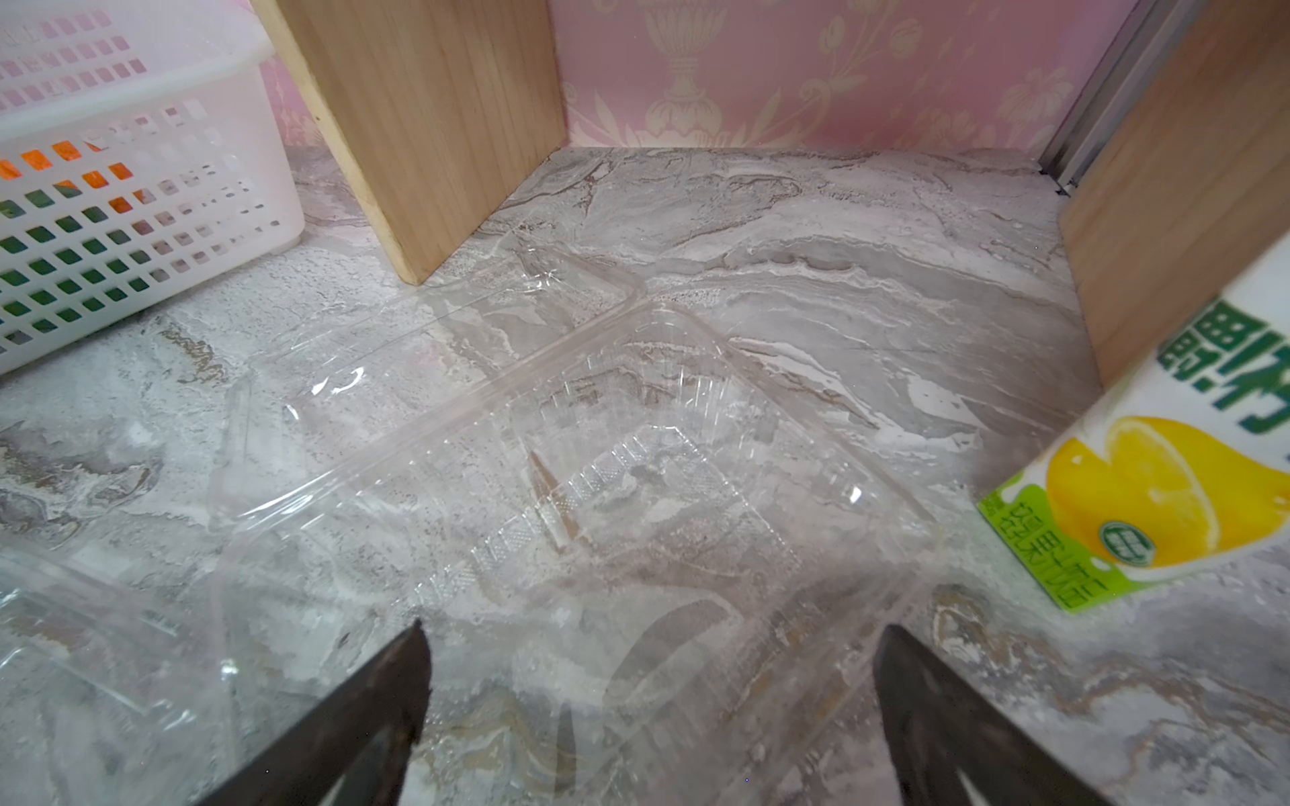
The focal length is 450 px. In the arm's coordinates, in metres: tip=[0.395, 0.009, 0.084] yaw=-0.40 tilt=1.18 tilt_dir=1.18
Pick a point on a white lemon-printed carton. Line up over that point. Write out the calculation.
White lemon-printed carton: pixel (1153, 494)
Going straight down, the gripper lands at: (652, 713)
Error right in the picture ≈ 0.141 m
Error up in the picture ≈ 0.040 m
Picture right, in the arm's axes = (cos(yaw), sin(yaw)) = (cos(-0.40), sin(-0.40)) = (0.921, -0.389)
Picture up, in the arm's axes = (-sin(yaw), cos(yaw)) = (0.389, 0.921)
Move = error right × picture right + error up × picture up = 0.141 × (0.921, -0.389) + 0.040 × (0.389, 0.921) = (0.145, -0.018) m
Target = tip + move = (0.395, 0.009) + (0.145, -0.018) = (0.540, -0.009) m
Length of the move = √(0.145² + (-0.018)²) = 0.146 m
Lined up before moving (within 0.02 m)? 0.146 ≥ 0.02, so no
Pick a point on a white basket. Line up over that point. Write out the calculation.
White basket: pixel (145, 186)
Going straight down, the gripper lands at: (652, 713)
Error right in the picture ≈ -0.257 m
Error up in the picture ≈ 0.201 m
Picture right, in the arm's axes = (cos(yaw), sin(yaw)) = (cos(-0.40), sin(-0.40)) = (0.921, -0.389)
Picture up, in the arm's axes = (-sin(yaw), cos(yaw)) = (0.389, 0.921)
Move = error right × picture right + error up × picture up = -0.257 × (0.921, -0.389) + 0.201 × (0.389, 0.921) = (-0.159, 0.285) m
Target = tip + move = (0.395, 0.009) + (-0.159, 0.285) = (0.236, 0.294) m
Length of the move = √((-0.159)² + 0.285²) = 0.326 m
Lined up before moving (within 0.02 m)? 0.326 ≥ 0.02, so no
